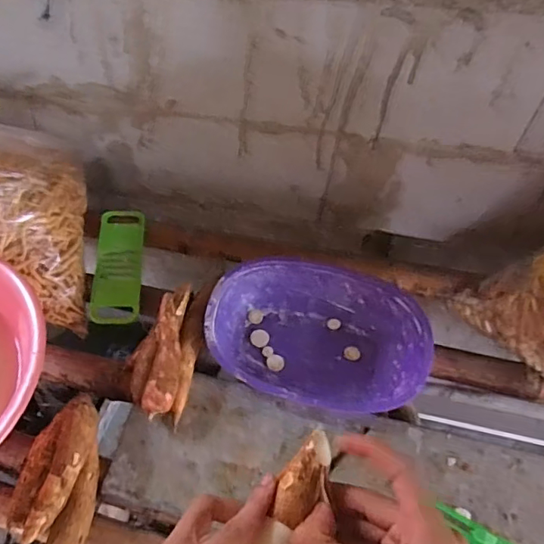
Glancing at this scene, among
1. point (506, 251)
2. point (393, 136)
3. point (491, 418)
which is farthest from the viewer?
point (491, 418)

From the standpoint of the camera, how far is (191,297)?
797mm

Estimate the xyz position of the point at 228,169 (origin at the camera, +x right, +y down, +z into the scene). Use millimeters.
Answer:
(-91, -185, 983)

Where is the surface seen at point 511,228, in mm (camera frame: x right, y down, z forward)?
(390, -66, 1009)

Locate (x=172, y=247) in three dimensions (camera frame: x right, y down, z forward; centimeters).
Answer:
(-19.2, -4.3, 95.9)

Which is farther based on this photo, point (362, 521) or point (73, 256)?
point (73, 256)

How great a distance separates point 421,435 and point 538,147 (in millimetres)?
465

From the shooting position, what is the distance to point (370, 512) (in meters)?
0.34

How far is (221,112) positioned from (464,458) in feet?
2.08

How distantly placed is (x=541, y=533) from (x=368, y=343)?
0.30 metres

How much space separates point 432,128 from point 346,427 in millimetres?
476

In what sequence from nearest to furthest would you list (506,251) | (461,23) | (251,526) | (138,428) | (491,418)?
1. (251,526)
2. (138,428)
3. (461,23)
4. (506,251)
5. (491,418)

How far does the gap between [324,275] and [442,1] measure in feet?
1.25

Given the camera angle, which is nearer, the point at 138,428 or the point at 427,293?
the point at 138,428

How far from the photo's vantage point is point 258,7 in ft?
2.56

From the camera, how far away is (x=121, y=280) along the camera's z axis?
2.706ft

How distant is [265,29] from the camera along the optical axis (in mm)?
801

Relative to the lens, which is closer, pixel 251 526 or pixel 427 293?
pixel 251 526

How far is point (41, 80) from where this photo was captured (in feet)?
2.99

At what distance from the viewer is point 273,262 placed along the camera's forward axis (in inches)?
32.46

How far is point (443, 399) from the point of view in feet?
4.62

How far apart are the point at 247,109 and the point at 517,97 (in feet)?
1.25

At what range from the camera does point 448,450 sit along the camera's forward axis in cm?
72.6
